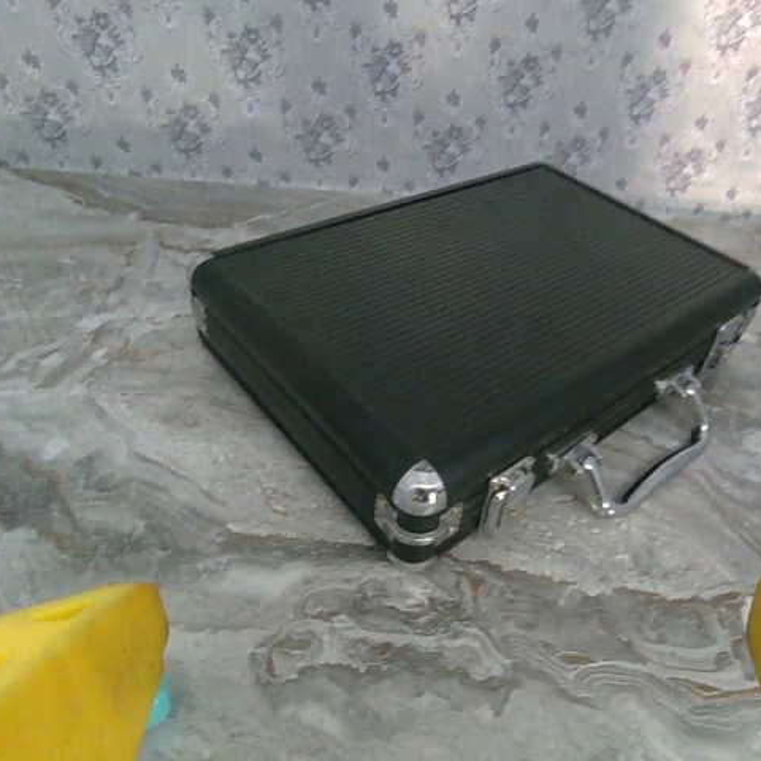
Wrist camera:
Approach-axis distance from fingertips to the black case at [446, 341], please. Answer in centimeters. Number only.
21.8
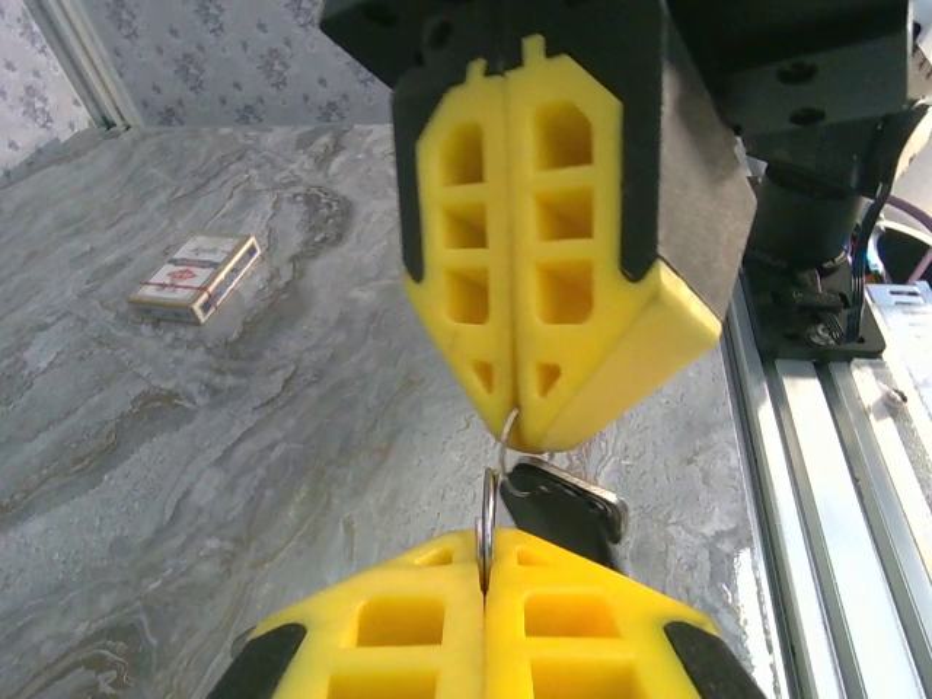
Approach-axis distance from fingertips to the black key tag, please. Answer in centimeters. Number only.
1.4
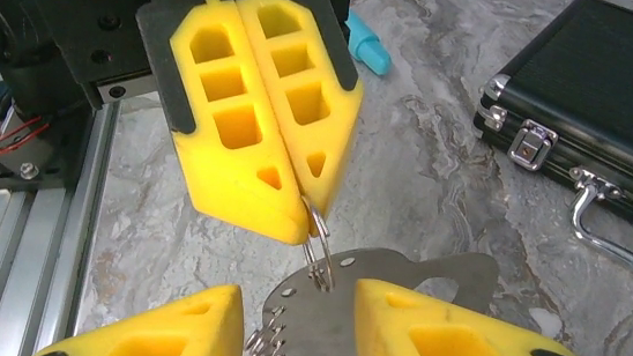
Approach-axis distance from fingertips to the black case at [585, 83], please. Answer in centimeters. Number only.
26.3
